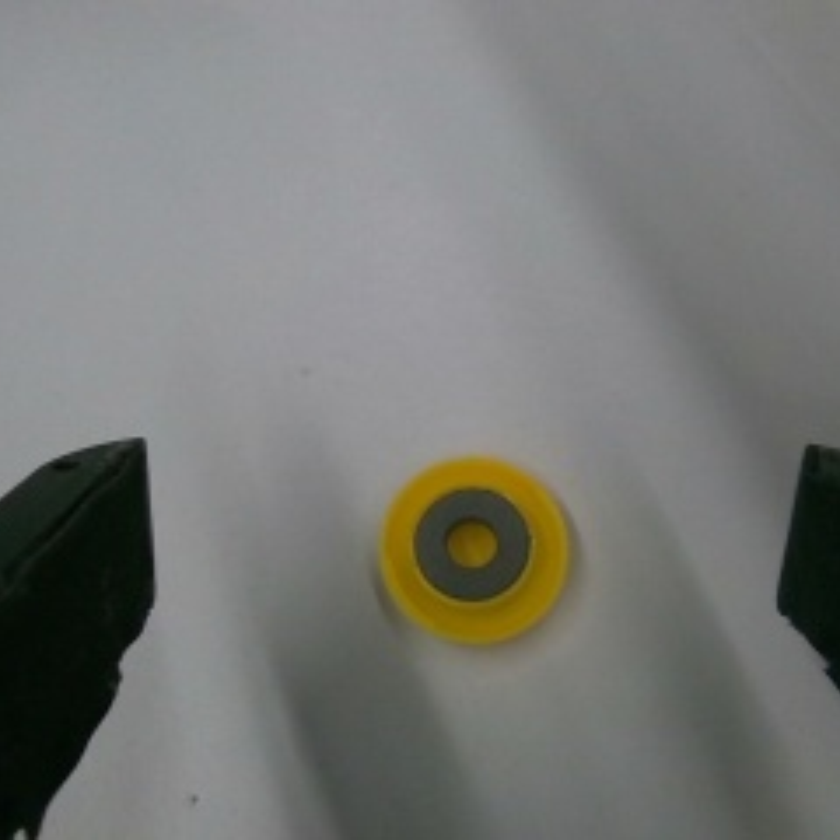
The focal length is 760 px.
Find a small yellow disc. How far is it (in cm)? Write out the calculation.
Location: (477, 621)
Endpoints: (383, 551), (568, 551)
Size in the image = 568 - 383 = 185 px
Real size ~ 2.9 cm
Depth = focal length * real size / size in the image = 760 * 2.9 / 185 = 11.9 cm
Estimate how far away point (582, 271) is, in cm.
14.4
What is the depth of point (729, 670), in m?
0.115
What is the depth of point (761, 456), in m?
0.127
